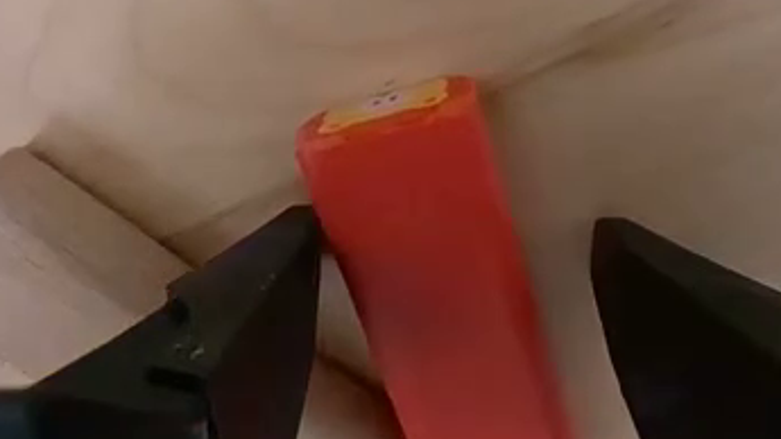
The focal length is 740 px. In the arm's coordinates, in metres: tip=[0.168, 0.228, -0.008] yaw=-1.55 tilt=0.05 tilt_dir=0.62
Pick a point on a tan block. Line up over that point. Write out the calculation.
Tan block: at (19, 243)
Where the gripper would land: (477, 252)
Offset right in the picture ~ -0.059 m
Offset up in the picture ~ 0.009 m
Picture right, in the arm's axes = (cos(yaw), sin(yaw)) = (cos(-1.55), sin(-1.55)) = (0.021, -1.000)
Picture up, in the arm's axes = (-sin(yaw), cos(yaw)) = (1.000, 0.021)
Move = offset right * picture right + offset up * picture up = -0.059 * (0.021, -1.000) + 0.009 * (1.000, 0.021) = (0.008, 0.059) m
Goal = tip + move = (0.168, 0.228) + (0.008, 0.059) = (0.176, 0.287) m
Distance to move = sqrt(0.008**2 + 0.059**2) = 0.060 m
Lined up before moving (within 0.02 m)? 0.060 >= 0.02, so no
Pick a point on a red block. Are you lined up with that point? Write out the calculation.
Red block: at (426, 277)
Where the gripper would land: (477, 252)
Offset right in the picture ~ -0.007 m
Offset up in the picture ~ 0.003 m
Picture right, in the arm's axes = (cos(yaw), sin(yaw)) = (cos(-1.55), sin(-1.55)) = (0.021, -1.000)
Picture up, in the arm's axes = (-sin(yaw), cos(yaw)) = (1.000, 0.021)
Move = offset right * picture right + offset up * picture up = -0.007 * (0.021, -1.000) + 0.003 * (1.000, 0.021) = (0.003, 0.007) m
Goal = tip + move = (0.168, 0.228) + (0.003, 0.007) = (0.171, 0.235) m
Distance to move = sqrt(0.003**2 + 0.007**2) = 0.008 m
Lined up (within 0.02 m)? 0.008 < 0.02, so yes
